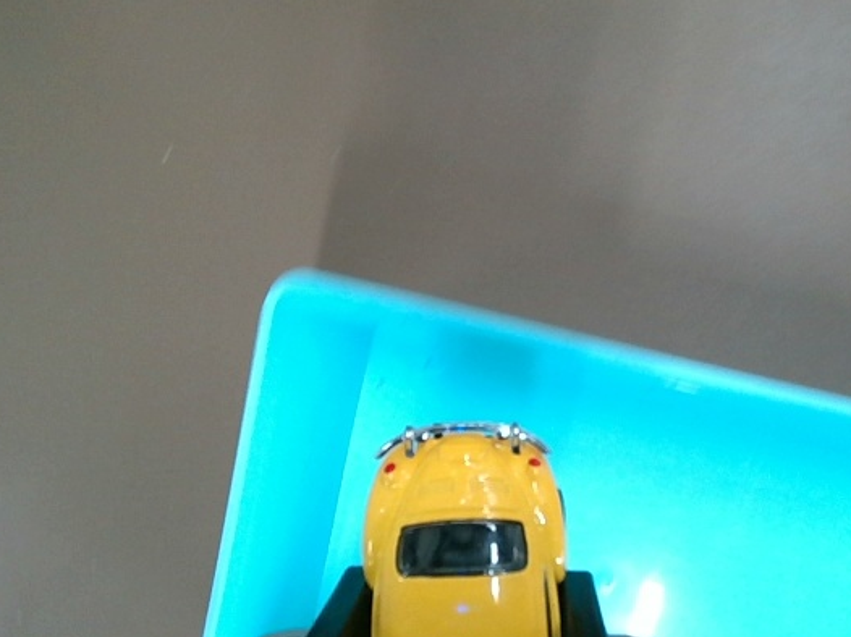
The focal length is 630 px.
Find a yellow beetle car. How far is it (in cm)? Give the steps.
Position in the image: (465, 548)
Edge pixels: (372, 593), (557, 593)
Apparent size = 557 − 372 = 185 px
True size ≈ 4.0 cm
Depth = focal length × true size ÷ apparent size = 630 × 4.0 ÷ 185 = 13.6 cm
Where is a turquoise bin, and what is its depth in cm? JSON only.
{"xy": [827, 540], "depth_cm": 31.7}
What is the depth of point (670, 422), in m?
0.32
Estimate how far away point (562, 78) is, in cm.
31.5
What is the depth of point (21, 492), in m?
0.36
